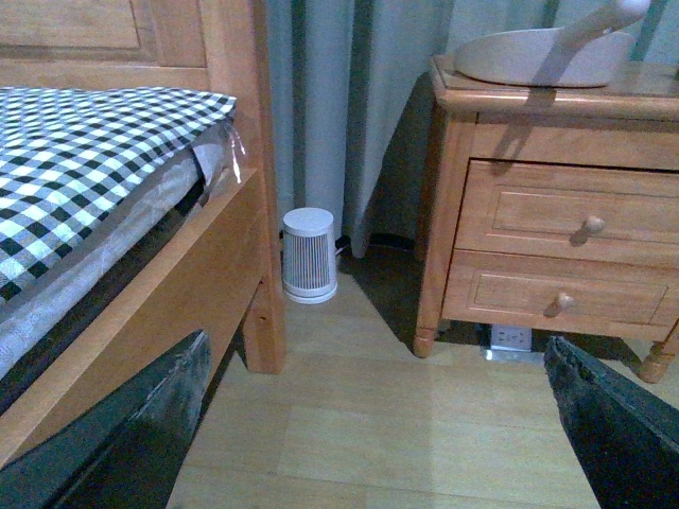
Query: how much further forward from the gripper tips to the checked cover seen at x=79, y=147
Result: About 0.223m.
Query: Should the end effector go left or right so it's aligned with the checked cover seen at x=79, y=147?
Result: Left.
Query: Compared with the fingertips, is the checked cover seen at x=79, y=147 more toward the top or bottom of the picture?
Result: Top.
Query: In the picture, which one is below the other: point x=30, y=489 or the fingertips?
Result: Point x=30, y=489.
